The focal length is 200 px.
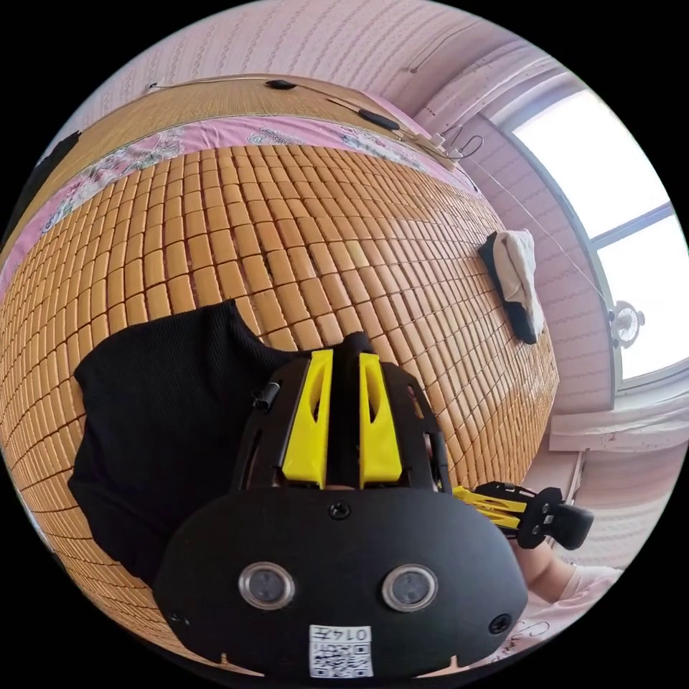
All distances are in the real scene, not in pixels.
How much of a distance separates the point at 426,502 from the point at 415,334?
0.183 metres

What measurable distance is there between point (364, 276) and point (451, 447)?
8.56 inches

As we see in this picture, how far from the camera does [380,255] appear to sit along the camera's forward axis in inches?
8.41

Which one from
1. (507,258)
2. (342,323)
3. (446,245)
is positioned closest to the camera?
(342,323)

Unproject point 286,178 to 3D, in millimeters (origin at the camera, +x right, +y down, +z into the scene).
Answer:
(-74, -205, 181)

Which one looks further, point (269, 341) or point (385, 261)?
point (385, 261)

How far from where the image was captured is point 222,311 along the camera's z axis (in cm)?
12.6

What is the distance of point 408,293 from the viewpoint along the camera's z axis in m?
0.220

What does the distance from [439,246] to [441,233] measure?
45 mm

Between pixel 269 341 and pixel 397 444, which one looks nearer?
pixel 397 444

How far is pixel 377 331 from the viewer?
0.626 ft

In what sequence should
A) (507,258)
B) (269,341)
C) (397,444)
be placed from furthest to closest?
(507,258) > (269,341) > (397,444)

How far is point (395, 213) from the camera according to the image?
0.246 m

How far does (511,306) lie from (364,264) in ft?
1.340

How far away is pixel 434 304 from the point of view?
23.8cm

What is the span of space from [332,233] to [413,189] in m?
0.247

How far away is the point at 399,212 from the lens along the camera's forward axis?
251 millimetres

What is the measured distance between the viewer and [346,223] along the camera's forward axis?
0.660 ft

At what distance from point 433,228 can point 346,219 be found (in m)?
0.175

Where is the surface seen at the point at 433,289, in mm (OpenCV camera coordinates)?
(110, -81, 243)

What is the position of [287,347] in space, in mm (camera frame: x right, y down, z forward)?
(-47, -3, 152)

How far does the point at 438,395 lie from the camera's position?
20.8cm

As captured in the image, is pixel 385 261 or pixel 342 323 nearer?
pixel 342 323
